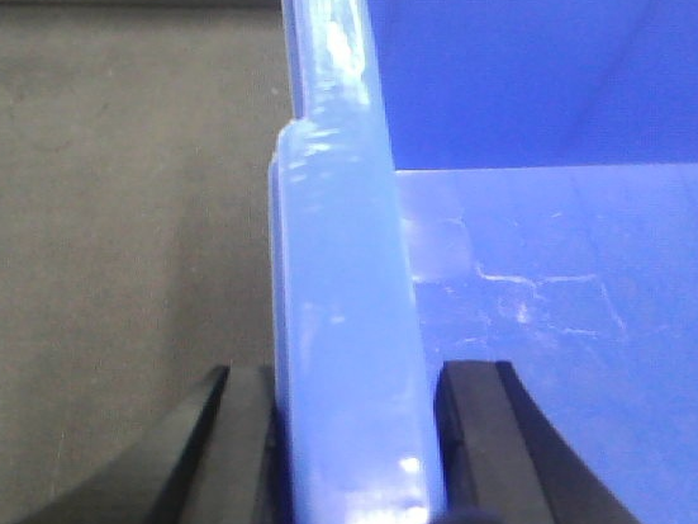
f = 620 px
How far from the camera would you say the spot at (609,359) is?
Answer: 292 mm
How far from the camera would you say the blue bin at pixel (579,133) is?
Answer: 314 mm
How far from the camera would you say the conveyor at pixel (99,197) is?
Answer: 654 mm
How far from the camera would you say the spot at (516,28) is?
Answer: 248 mm
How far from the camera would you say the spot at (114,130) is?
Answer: 711 mm
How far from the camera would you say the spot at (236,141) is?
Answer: 710 mm
